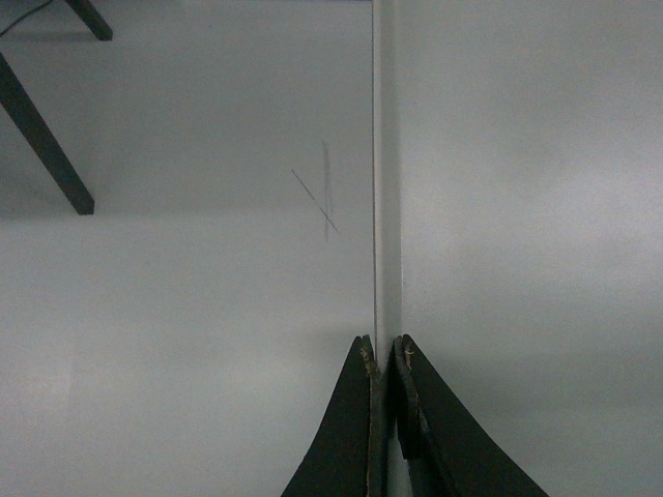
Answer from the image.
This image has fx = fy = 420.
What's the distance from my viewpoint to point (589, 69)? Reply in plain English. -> Measured from the camera, point (589, 69) is 0.129 m away.
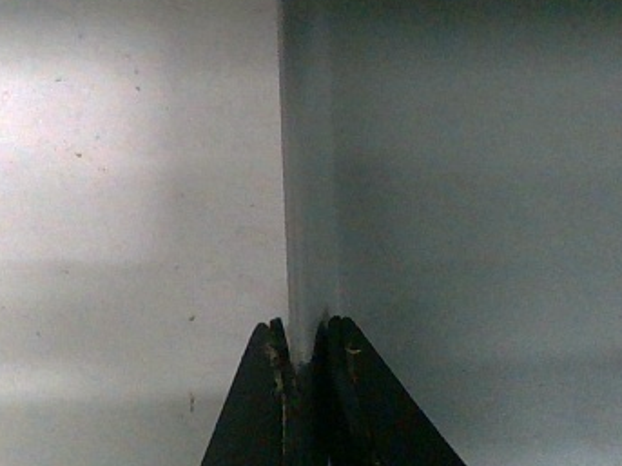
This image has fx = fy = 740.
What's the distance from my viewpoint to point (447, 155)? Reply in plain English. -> Measured from the camera, point (447, 155) is 0.111 m away.
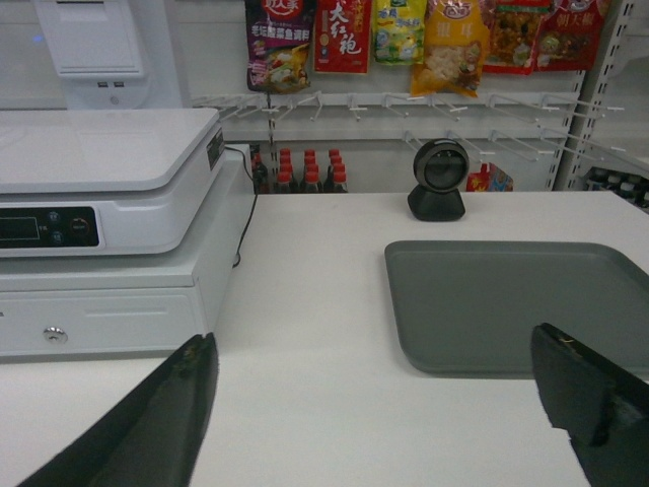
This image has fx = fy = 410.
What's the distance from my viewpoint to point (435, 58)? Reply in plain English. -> Measured from the camera, point (435, 58) is 1.060 m away.
